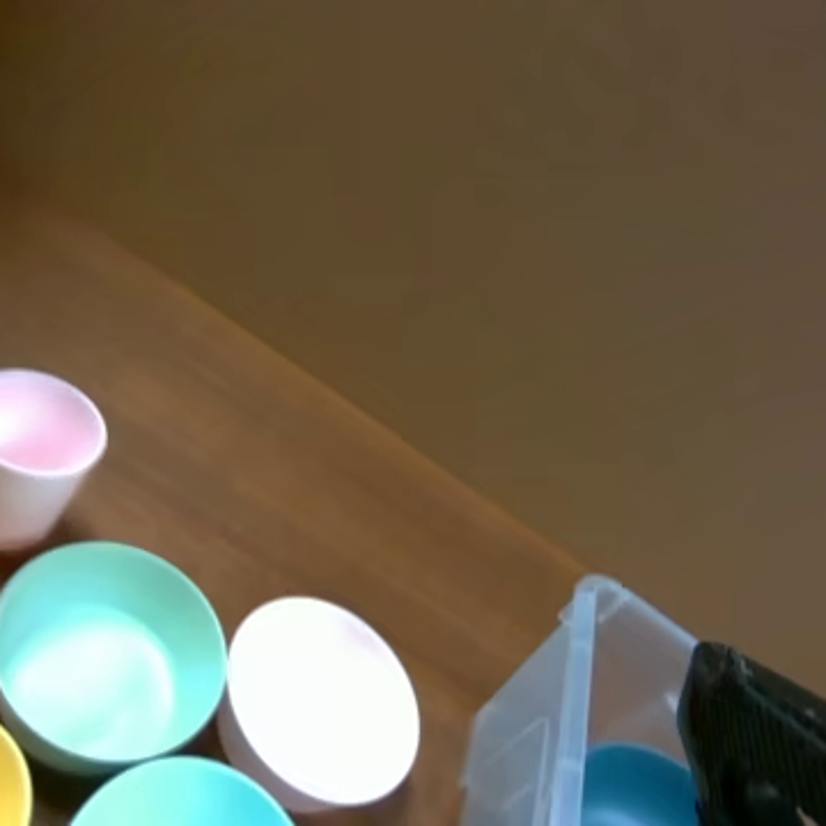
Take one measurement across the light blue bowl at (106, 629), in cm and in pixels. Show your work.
True size ≈ 11.3 cm
Edge pixels: (1, 688), (214, 617)
Apparent size = √((214 - 1)² + (688 - 617)²) = 225 px
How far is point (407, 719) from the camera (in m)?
0.430
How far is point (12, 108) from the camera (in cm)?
70.8
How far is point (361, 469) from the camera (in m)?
0.655
